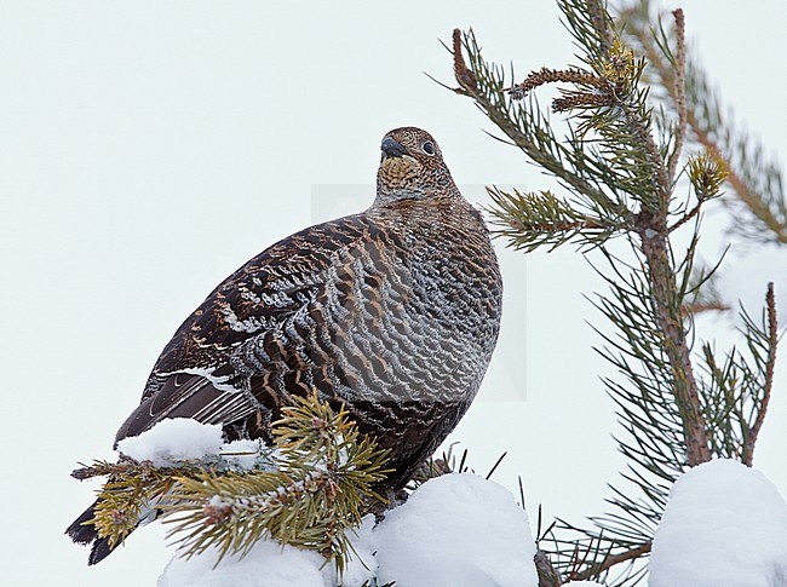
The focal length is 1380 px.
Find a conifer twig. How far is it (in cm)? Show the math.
Position in the image: (768, 373)
Edges: (751, 465), (773, 286)
Size in pixels = sqrt((773 - 751)^2 + (465 - 286)^2) = 180 px
Physical size: about 12.5 cm
Distance from the camera = focal length * physical size / size in pixels = 1380 * 12.5 / 180 = 95.8 cm
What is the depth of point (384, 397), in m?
0.889
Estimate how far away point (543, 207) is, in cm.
96.5
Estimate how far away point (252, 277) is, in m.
0.935
